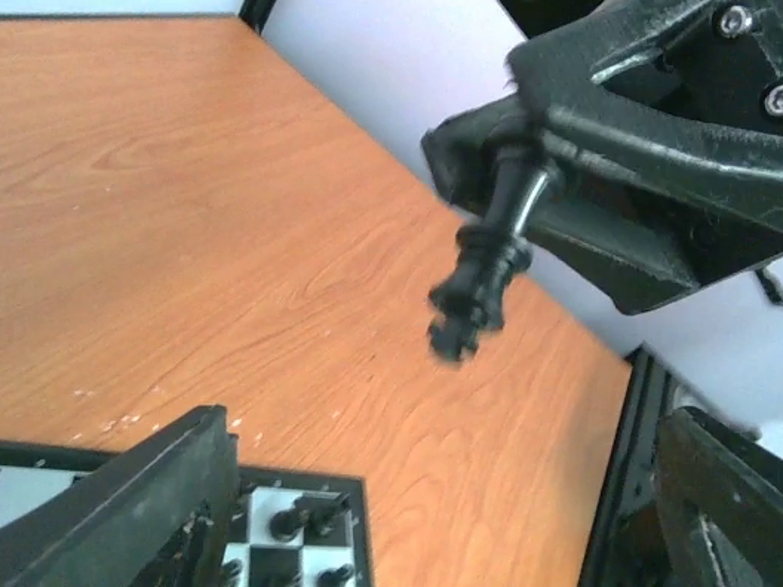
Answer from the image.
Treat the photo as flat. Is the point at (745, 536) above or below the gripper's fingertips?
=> The point at (745, 536) appears below the gripper's fingertips in the photo.
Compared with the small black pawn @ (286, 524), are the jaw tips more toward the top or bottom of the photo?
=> The jaw tips are nearer the top of the photo than the small black pawn @ (286, 524).
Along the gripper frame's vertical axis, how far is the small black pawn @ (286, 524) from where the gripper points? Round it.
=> It's 22 centimetres down in the gripper's frame.
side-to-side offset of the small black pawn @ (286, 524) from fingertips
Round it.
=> Should be 9 centimetres to the left.
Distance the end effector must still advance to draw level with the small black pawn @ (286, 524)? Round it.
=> 16 centimetres or so.
